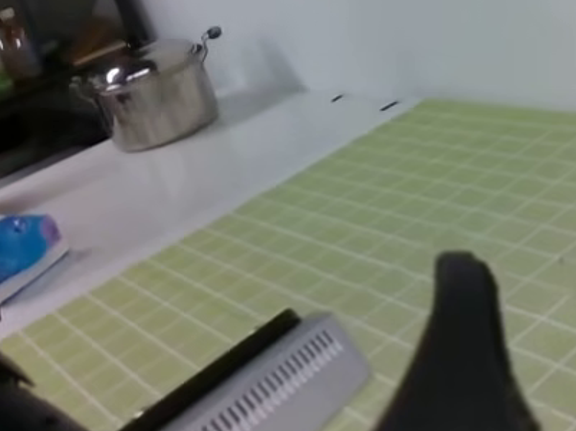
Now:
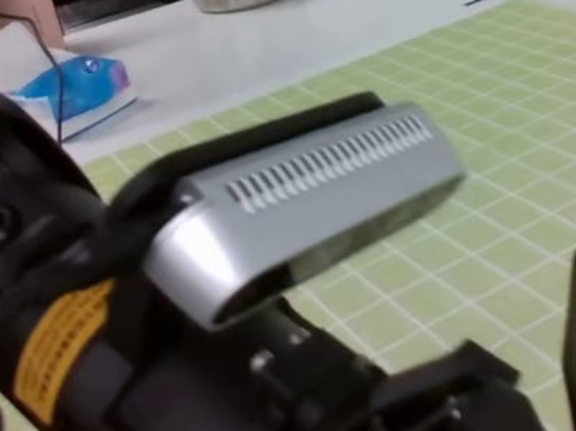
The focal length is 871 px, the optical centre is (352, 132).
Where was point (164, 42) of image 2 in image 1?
[90, 189]
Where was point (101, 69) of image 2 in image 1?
[30, 227]
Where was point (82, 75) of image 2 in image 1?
[12, 236]
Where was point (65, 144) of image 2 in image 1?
[3, 309]
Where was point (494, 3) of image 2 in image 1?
[409, 105]
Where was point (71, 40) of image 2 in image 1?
out of view
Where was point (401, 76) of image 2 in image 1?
[332, 189]
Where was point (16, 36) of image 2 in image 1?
out of view
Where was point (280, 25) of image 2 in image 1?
[205, 155]
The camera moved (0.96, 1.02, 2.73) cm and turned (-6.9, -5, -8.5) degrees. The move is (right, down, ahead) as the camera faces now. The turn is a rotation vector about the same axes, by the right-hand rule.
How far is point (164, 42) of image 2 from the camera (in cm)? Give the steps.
Match in image 1: (90, 189)
Lens distortion: small
Without the rotation = (90, 189) rotated by (6.9, 5, 8.5) degrees = (173, 51)
Shift in x = 173 - 164 = 9 px, too small to triangulate
Depth by eye ~ 134.9 cm
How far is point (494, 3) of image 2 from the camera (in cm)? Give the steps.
Match in image 1: (409, 105)
Lens distortion: small
Without the rotation = (409, 105) rotated by (6.9, 5, 8.5) degrees = (498, 13)
Shift in y = 13 - 3 = 10 px
Pixels from centre = 13 - 132 = -119 px
Depth = (focal length * move down - pixels from centre * move ahead) / shift = (871 * 1.02 - (-119) * 2.73) / 10 = (888.42 - (-324.87)) / 10 = 1213.29 / 10 = 121.3 cm
